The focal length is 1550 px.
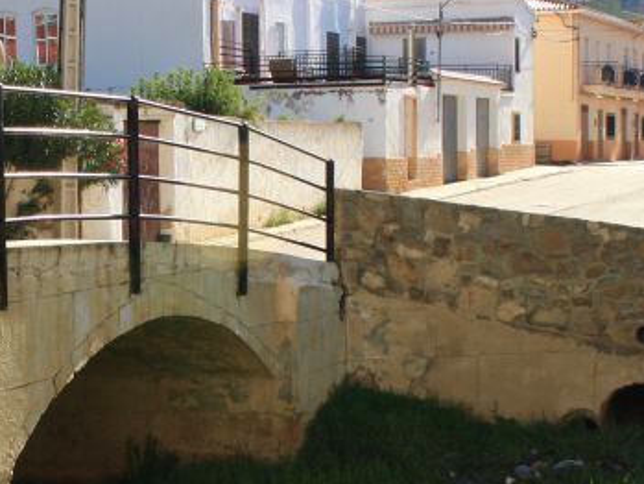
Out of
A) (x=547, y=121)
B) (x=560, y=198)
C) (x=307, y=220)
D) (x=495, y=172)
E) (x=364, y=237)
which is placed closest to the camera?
(x=364, y=237)

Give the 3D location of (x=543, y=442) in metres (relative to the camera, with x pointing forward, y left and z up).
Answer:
(14.82, -2.03, -1.87)

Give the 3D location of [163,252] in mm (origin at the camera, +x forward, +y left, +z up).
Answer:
(11660, 1193, -75)

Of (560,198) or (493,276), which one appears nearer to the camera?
(493,276)

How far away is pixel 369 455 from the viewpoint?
1441 cm

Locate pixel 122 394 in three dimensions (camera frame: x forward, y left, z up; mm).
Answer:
(14541, 1875, -1436)

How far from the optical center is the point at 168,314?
11.9m

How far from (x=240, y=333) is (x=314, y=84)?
943 inches

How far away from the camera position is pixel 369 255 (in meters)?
15.4

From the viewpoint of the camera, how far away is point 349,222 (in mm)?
15433

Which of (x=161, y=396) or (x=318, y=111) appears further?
(x=318, y=111)

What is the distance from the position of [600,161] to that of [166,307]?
48379 millimetres

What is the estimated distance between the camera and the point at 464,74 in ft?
143

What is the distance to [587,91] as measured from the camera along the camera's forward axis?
185 feet

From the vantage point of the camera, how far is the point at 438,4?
50.1 m

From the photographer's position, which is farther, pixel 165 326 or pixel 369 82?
pixel 369 82

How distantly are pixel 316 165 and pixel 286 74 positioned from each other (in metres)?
8.44

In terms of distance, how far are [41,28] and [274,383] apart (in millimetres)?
23706

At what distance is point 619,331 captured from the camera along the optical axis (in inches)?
615

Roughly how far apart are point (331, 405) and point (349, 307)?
40.3 inches

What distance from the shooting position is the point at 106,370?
14.4 metres

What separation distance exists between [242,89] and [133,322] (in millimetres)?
24973

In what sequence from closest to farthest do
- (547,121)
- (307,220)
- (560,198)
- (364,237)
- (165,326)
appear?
(165,326) → (364,237) → (307,220) → (560,198) → (547,121)
